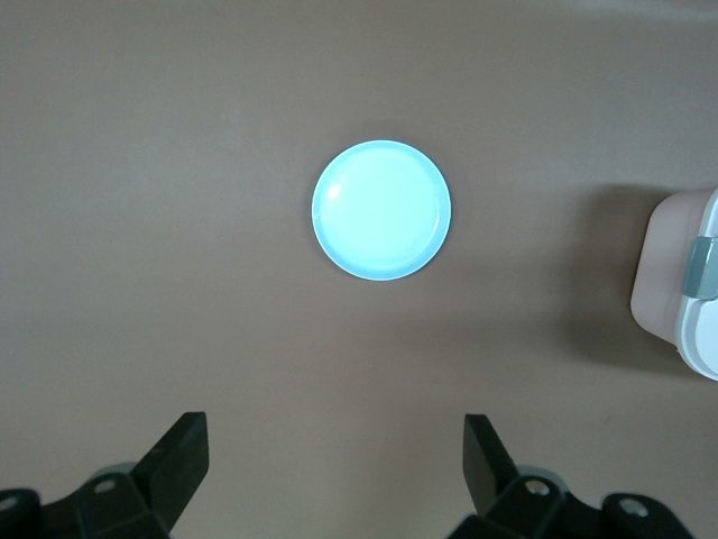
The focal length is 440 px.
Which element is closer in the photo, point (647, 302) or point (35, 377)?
point (647, 302)

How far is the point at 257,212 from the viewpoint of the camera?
60.1 cm

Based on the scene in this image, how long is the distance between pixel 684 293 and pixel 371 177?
1.269 ft

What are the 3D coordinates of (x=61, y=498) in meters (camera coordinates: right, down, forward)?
(-0.458, 0.340, 0.656)

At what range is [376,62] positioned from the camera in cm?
57.4

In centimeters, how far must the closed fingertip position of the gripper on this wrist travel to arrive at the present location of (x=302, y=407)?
49.7

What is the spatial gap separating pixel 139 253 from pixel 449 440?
0.522 metres

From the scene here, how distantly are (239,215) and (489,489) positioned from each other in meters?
0.542

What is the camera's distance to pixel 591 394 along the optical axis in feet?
2.074

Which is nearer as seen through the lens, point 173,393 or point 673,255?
point 673,255

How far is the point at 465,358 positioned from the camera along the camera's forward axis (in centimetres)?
62.6

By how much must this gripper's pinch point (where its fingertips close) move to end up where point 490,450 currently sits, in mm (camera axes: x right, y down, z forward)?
(47, -11, -40)

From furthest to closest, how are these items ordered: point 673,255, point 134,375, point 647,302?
point 134,375 > point 647,302 > point 673,255

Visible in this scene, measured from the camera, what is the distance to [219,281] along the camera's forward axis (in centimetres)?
61.3

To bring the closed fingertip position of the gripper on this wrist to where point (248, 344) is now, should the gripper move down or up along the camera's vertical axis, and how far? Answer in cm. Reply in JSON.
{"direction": "down", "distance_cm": 3.8}

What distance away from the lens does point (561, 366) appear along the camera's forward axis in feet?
2.058

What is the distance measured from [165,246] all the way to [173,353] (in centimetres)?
15.4

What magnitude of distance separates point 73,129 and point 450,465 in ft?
2.350

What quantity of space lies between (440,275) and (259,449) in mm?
371

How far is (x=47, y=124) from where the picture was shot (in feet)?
1.924

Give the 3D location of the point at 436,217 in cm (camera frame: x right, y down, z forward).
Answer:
(10.1, -7.7, 58.9)

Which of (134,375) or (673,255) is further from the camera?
(134,375)

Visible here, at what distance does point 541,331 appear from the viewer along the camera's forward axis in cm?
62.1

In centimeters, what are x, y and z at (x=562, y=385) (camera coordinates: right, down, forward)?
(29.2, 16.2, 63.1)

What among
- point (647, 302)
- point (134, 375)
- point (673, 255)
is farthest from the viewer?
point (134, 375)

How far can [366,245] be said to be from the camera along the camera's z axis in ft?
1.968

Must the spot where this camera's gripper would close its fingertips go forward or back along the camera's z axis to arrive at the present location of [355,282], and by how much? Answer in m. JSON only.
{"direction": "forward", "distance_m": 0.448}
